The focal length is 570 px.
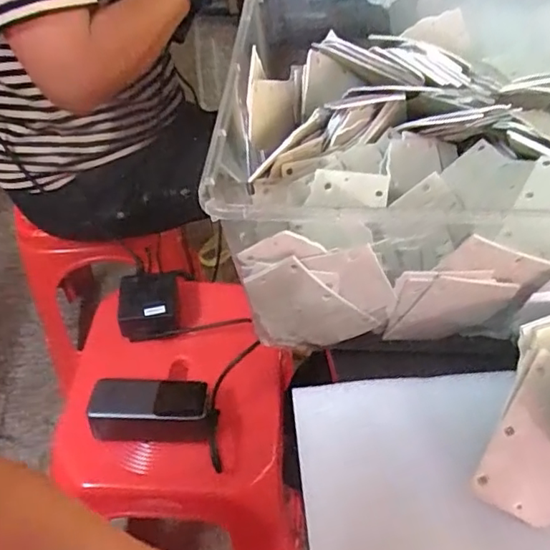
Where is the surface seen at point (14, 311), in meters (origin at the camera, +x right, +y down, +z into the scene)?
(-0.664, 0.094, 1.449)

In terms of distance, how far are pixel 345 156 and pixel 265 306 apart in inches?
5.62

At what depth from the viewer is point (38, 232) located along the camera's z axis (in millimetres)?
940

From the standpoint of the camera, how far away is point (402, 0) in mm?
770

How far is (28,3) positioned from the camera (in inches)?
22.80

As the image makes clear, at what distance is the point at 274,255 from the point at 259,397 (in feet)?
1.27

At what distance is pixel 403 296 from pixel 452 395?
0.07 meters

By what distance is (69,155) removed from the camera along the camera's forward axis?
31.69 inches

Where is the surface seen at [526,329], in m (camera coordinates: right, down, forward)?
(0.142, 0.031, 0.321)

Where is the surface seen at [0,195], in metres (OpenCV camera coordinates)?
(-0.880, -0.256, 1.821)

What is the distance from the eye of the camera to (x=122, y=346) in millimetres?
758

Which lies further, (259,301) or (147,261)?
(147,261)

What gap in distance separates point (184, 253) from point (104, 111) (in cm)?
42.7

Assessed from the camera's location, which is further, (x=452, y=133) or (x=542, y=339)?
(x=452, y=133)

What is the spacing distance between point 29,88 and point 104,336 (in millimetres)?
333

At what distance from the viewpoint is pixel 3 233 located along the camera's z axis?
1.64 metres

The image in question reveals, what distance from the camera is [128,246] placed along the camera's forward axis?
939mm

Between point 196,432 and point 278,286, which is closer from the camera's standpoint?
point 278,286

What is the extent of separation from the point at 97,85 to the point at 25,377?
0.84 meters

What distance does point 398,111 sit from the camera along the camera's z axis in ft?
1.52

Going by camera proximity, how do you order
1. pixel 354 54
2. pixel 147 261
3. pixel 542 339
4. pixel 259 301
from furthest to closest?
1. pixel 147 261
2. pixel 354 54
3. pixel 259 301
4. pixel 542 339

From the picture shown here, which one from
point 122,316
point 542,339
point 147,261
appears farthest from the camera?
point 147,261

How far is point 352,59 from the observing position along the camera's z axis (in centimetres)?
44.7
